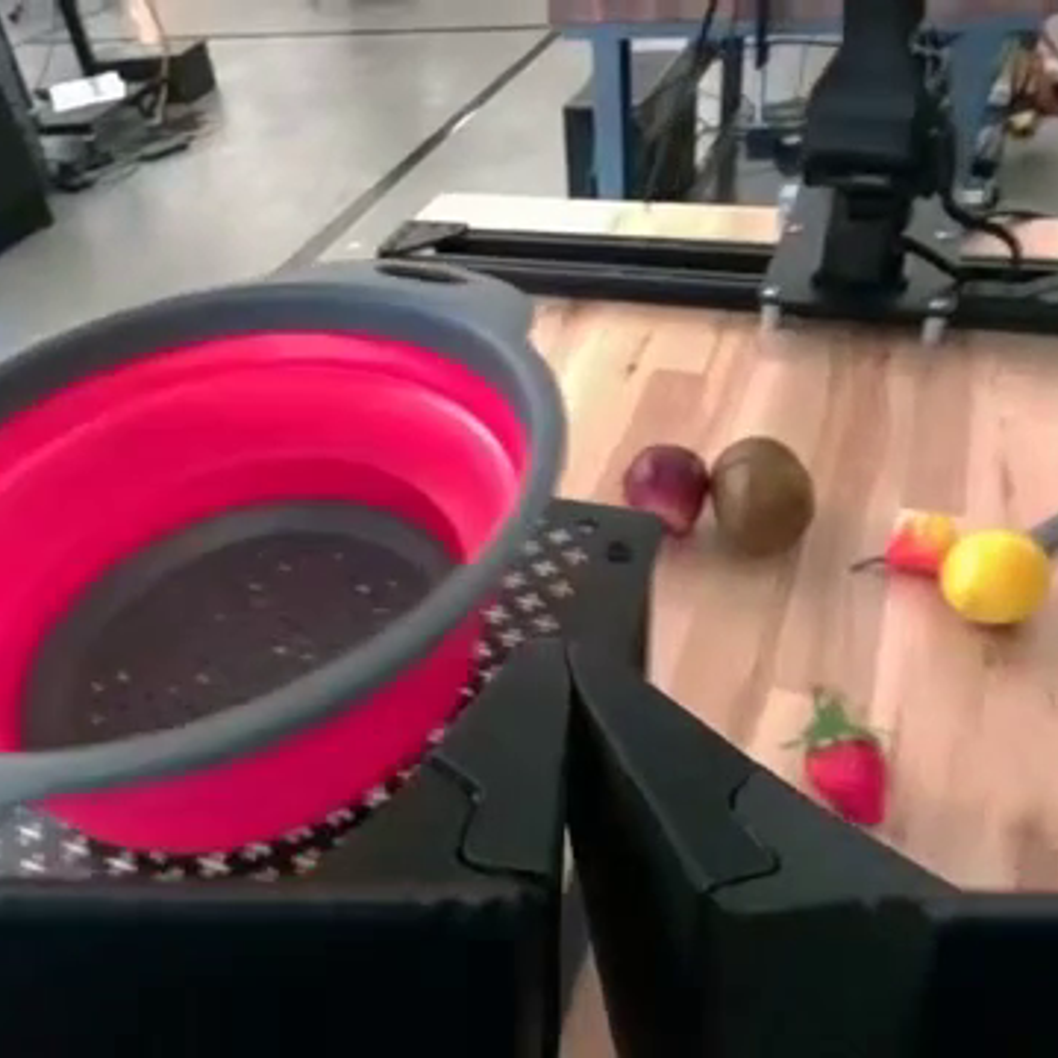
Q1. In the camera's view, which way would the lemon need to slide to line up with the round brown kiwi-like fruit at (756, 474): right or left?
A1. Left.

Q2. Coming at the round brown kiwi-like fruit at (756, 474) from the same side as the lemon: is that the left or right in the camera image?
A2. Right.

